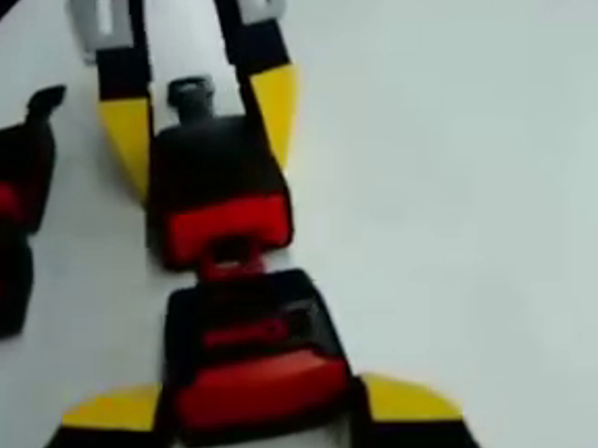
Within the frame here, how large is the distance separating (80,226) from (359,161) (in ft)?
0.45

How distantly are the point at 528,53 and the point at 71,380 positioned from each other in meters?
0.40

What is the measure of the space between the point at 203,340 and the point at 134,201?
0.348ft

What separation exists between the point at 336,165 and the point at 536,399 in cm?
14.0

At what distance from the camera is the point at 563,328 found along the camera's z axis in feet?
0.48

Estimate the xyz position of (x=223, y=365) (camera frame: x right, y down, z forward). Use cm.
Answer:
(-1.8, 3.5, 10.4)

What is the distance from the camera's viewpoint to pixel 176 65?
0.980 feet

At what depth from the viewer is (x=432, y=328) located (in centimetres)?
15.0

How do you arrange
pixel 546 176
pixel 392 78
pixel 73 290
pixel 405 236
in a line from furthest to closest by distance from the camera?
pixel 392 78 → pixel 546 176 → pixel 405 236 → pixel 73 290

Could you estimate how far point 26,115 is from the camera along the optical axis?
0.25 meters

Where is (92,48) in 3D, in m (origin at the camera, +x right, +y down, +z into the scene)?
(-0.086, -0.074, 0.160)

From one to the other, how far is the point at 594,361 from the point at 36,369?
8.10 inches

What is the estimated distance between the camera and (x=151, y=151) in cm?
17.7

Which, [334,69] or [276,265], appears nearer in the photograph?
[276,265]

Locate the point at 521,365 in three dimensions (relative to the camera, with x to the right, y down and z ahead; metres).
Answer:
(0.080, 0.051, 0.137)

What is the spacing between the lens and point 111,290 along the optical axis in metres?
0.16

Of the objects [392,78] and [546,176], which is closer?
[546,176]

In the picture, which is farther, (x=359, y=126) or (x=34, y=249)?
(x=359, y=126)

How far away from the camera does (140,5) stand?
0.558 ft

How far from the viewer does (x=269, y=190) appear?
15.4cm

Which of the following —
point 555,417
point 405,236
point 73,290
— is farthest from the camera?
point 405,236

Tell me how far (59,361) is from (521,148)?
250 millimetres

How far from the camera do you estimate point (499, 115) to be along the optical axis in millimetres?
254
